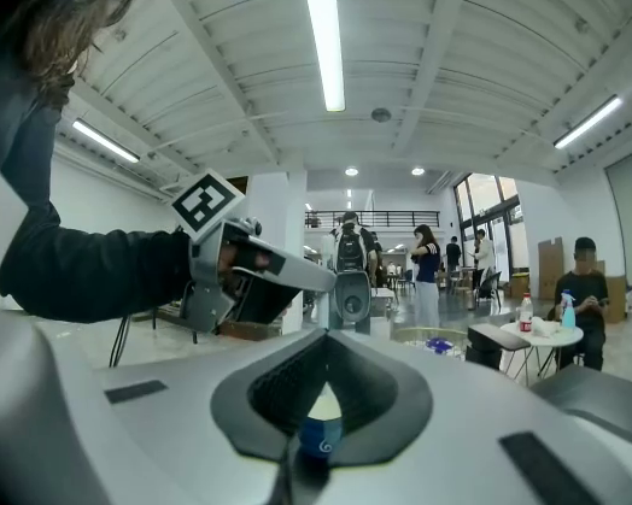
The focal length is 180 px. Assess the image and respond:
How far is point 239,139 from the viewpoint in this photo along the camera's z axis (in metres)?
2.26

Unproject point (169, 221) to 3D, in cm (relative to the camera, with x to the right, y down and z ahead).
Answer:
(-354.7, -71.5, 377.9)

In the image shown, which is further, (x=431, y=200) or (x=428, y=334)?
(x=431, y=200)

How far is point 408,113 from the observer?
158.3cm

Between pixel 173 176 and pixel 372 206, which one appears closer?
pixel 173 176

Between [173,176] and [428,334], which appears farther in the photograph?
[173,176]

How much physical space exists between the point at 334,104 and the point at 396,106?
0.70 metres

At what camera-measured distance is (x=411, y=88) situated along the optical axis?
1304 mm

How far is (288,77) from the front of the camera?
135.1cm

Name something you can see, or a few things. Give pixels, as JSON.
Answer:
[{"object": "cup", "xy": [319, 434]}]

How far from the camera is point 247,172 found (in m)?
2.77

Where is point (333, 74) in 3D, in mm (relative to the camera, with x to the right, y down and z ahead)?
(106, -1389, 1059)

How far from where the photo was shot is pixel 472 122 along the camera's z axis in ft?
4.90

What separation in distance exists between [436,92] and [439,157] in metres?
1.12

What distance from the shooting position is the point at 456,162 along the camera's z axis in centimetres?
213.2

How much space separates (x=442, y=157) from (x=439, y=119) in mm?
683

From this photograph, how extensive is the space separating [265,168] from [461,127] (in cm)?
284.7

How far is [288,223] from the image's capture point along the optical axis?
251.3 cm
